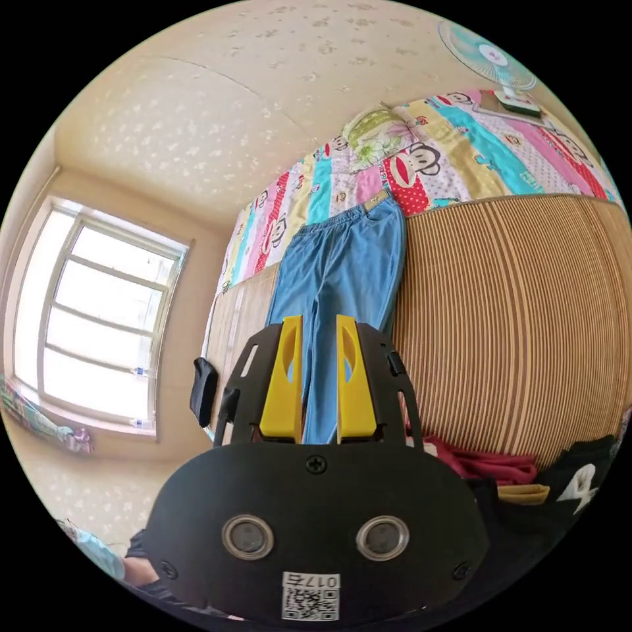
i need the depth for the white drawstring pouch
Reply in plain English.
I don't see any white drawstring pouch in this image.
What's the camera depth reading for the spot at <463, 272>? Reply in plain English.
I'd estimate 0.27 m.
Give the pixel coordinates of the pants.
<336, 276>
